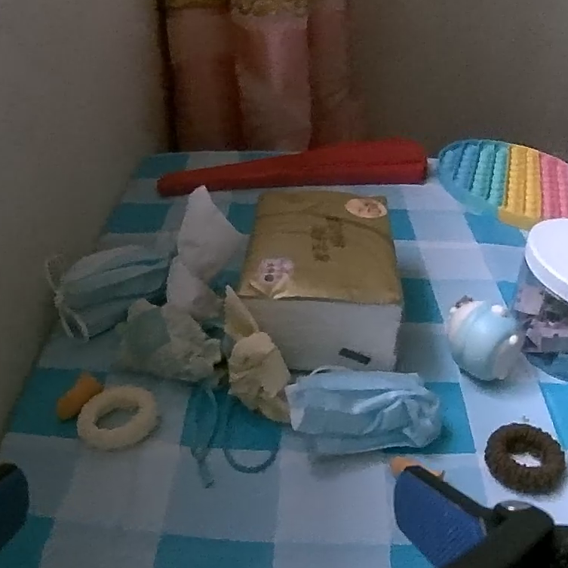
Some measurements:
The width of the blue face mask is 4.3 centimeters.
The blue face mask sits 28.1 centimeters from the camera.
